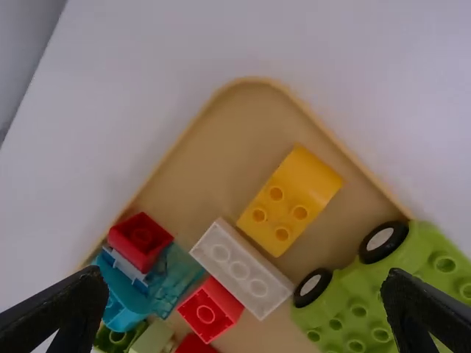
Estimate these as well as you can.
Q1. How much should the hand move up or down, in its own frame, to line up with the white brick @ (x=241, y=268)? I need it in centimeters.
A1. 6 down

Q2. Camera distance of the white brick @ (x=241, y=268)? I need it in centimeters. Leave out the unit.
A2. 18

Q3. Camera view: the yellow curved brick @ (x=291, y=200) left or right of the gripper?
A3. right

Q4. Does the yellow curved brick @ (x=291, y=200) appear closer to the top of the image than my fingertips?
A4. yes

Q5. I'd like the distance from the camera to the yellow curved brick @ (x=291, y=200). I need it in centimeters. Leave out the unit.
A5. 15

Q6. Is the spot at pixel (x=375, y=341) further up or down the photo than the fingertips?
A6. down

